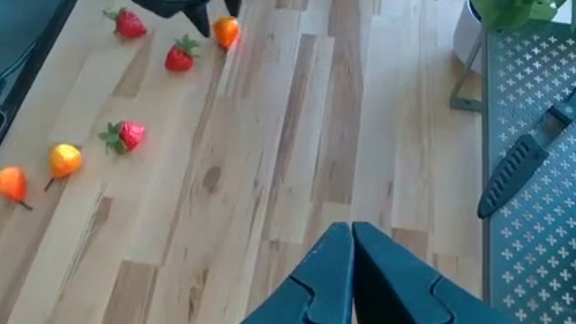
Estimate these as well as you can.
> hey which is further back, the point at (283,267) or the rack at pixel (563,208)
The point at (283,267).
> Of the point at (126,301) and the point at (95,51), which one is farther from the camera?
The point at (95,51).
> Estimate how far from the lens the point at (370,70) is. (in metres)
0.539 metres.
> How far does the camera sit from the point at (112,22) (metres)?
0.590 metres.
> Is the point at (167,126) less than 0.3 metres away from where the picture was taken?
No.
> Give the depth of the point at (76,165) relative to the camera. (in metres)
0.481 metres.
